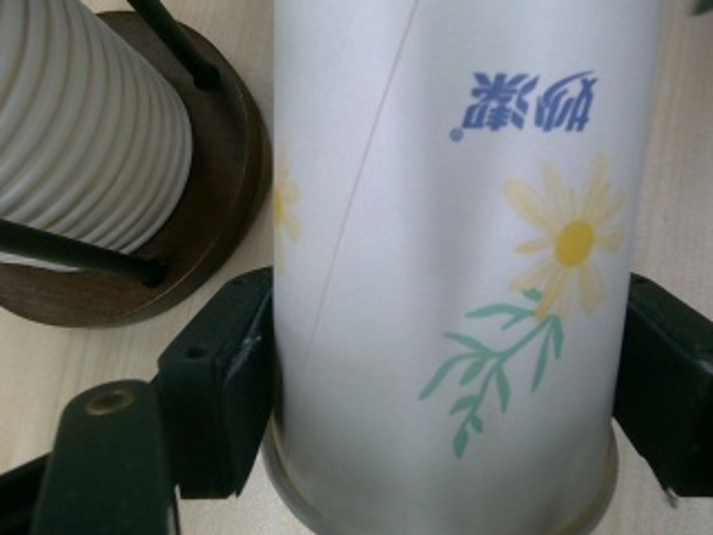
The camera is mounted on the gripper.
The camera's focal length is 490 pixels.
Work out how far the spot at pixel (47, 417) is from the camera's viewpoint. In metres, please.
Somewhere near 0.158 m.
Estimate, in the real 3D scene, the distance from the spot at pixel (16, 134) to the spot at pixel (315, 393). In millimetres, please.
Roughly 84 mm in a straight line.
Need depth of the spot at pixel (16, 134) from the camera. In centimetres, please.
Its depth is about 10.0 cm.
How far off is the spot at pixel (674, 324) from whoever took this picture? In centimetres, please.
I'd say 6.3 cm.
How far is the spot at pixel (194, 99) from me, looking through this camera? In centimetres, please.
Somewhere near 15.7 cm.
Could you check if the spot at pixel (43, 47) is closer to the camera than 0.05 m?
No
